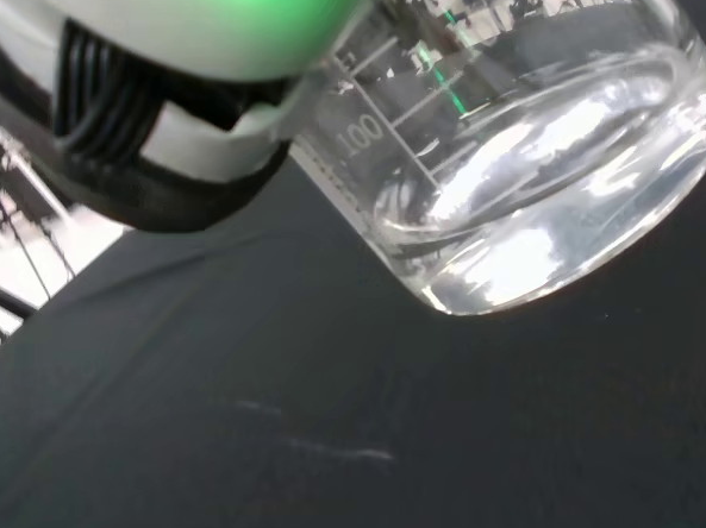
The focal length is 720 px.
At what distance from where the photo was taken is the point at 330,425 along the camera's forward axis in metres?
0.303

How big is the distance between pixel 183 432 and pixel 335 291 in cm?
11.3

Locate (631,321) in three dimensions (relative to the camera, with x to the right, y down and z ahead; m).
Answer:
(0.103, 0.021, 0.268)

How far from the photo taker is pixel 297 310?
1.368ft

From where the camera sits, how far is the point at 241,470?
1.007 feet

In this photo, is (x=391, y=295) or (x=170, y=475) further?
(x=391, y=295)

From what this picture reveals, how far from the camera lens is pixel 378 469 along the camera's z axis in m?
0.265

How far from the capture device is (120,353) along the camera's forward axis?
19.48 inches

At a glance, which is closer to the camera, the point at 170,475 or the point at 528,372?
the point at 528,372

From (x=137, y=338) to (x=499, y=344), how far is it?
11.63 inches

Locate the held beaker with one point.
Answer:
(525,161)

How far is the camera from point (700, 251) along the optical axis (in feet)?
0.932

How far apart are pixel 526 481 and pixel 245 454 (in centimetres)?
13.4

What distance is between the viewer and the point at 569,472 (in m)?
0.222

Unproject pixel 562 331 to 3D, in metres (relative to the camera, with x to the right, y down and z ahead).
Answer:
(0.082, 0.026, 0.283)

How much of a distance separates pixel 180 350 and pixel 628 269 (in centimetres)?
27.1

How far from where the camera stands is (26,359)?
0.585m

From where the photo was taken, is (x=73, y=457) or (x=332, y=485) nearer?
(x=332, y=485)
